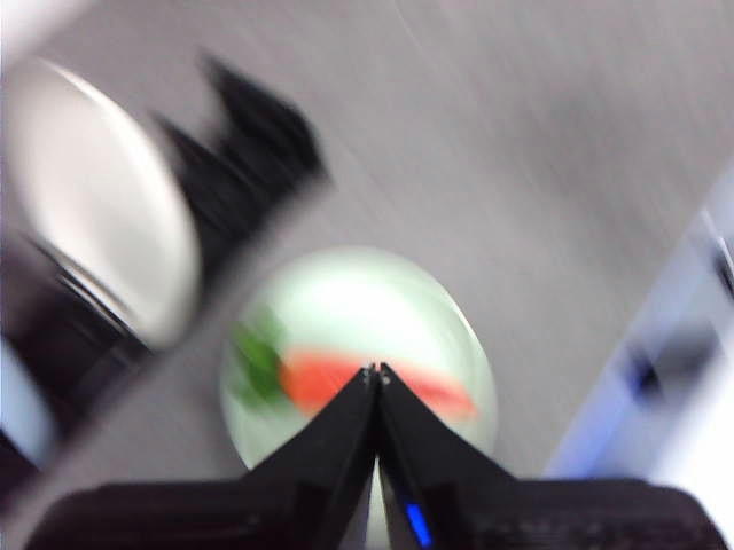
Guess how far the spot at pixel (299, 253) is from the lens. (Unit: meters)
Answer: 0.482 meters
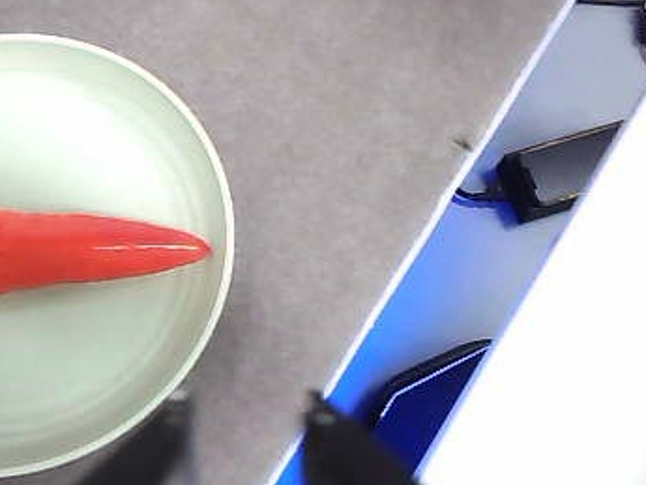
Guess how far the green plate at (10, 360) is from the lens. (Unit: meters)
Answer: 0.358 meters
